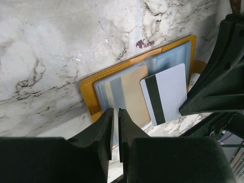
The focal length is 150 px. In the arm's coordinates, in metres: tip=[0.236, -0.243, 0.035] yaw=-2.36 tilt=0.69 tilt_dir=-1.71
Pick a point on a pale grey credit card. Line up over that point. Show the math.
Pale grey credit card: at (167, 91)
Going straight down, the gripper lands at: (110, 106)
Gap right in the picture ≈ 0.075 m
Gap up in the picture ≈ 0.002 m
Picture right, in the arm's axes = (cos(yaw), sin(yaw)) = (cos(-2.36), sin(-2.36)) = (-0.710, -0.704)
Picture up, in the arm's axes = (-sin(yaw), cos(yaw)) = (0.704, -0.710)
Move = gap right × picture right + gap up × picture up = 0.075 × (-0.710, -0.704) + 0.002 × (0.704, -0.710) = (-0.052, -0.054) m
Target = tip + move = (0.236, -0.243) + (-0.052, -0.054) = (0.184, -0.297) m
Distance to move = √((-0.052)² + (-0.054)²) = 0.075 m
Lined up to begin with (within 0.02 m)? 0.075 ≥ 0.02, so no
